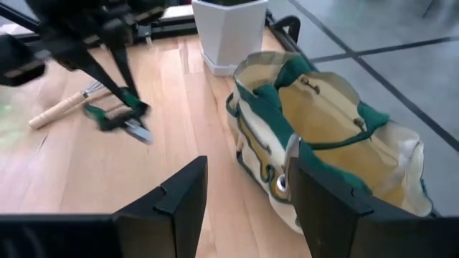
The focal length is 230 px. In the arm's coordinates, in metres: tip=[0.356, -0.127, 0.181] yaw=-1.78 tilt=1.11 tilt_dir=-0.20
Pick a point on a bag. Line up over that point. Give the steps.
Bag: pixel (289, 99)
Going straight down, the gripper lands: below the picture
Error right in the picture: about 0.061 m
Error up in the picture: about 0.158 m
Picture right, in the arm's axes = (cos(yaw), sin(yaw)) = (cos(-1.78), sin(-1.78)) = (-0.208, -0.978)
Picture up, in the arm's axes = (-sin(yaw), cos(yaw)) = (0.978, -0.208)
Move = error right * picture right + error up * picture up = 0.061 * (-0.208, -0.978) + 0.158 * (0.978, -0.208) = (0.142, -0.093) m
Goal = tip + move = (0.356, -0.127) + (0.142, -0.093) = (0.498, -0.220) m
Distance to move = sqrt(0.142^2 + (-0.093)^2) = 0.170 m
Already lined up (within 0.02 m)? 0.170 >= 0.02, so no
